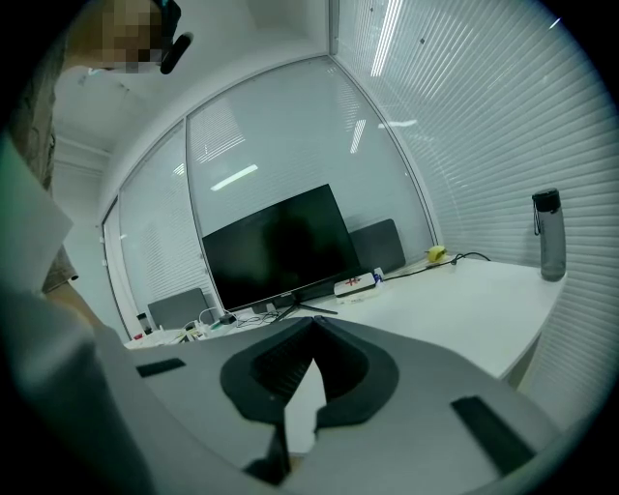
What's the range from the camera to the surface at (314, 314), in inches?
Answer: 21.5 inches
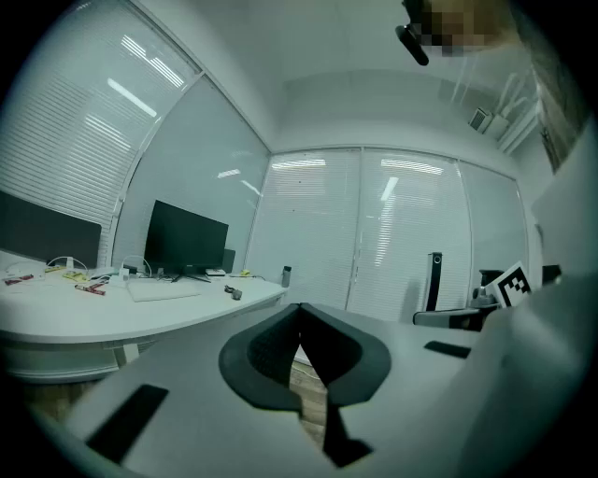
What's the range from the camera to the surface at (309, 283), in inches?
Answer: 52.5 inches
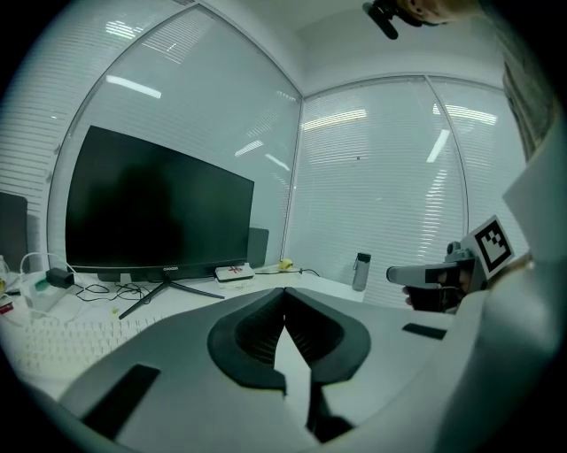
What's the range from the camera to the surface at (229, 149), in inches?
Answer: 24.0 inches
